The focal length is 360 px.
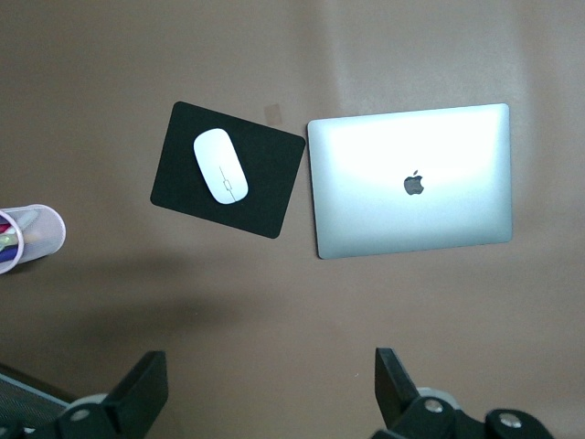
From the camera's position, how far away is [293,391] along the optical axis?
578 millimetres

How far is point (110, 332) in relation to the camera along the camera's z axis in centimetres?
56.4

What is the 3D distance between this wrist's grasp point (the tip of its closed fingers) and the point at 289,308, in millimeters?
405

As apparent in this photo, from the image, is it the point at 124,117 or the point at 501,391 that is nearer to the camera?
the point at 124,117

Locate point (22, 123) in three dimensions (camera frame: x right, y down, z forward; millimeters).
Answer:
(-409, -151, 527)

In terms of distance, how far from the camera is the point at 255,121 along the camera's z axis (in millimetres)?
529

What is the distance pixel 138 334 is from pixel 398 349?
419 mm

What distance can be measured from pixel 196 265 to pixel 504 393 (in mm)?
545

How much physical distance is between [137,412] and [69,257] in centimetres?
52.1

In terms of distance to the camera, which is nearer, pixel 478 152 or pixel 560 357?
pixel 478 152

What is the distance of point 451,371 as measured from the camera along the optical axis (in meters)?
0.577

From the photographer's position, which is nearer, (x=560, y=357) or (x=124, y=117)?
(x=124, y=117)

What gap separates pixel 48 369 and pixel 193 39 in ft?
1.863

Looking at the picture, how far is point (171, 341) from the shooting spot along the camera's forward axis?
56.6 cm

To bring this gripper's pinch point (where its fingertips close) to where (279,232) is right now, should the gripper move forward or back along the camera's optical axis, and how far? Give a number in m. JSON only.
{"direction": "forward", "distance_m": 0.385}

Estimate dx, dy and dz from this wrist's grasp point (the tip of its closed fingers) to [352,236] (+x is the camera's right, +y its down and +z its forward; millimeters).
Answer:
(98, -42, 380)

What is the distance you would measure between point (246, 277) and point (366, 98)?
329mm

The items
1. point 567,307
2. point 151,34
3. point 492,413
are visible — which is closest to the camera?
point 492,413

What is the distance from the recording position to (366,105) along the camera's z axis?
528mm

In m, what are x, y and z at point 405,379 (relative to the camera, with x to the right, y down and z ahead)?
(0.038, 0.054, 0.121)

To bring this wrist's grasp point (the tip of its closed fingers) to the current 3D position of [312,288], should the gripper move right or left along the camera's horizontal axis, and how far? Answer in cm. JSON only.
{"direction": "right", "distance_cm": 3.7}

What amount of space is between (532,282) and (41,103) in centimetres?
80.6

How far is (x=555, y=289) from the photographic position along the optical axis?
563 millimetres

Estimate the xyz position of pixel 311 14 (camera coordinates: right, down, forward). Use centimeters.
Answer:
(2.3, -30.5, 51.3)

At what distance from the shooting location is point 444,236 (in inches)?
21.50

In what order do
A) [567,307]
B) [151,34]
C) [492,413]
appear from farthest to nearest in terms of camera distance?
1. [567,307]
2. [151,34]
3. [492,413]

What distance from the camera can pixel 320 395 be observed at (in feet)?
1.899
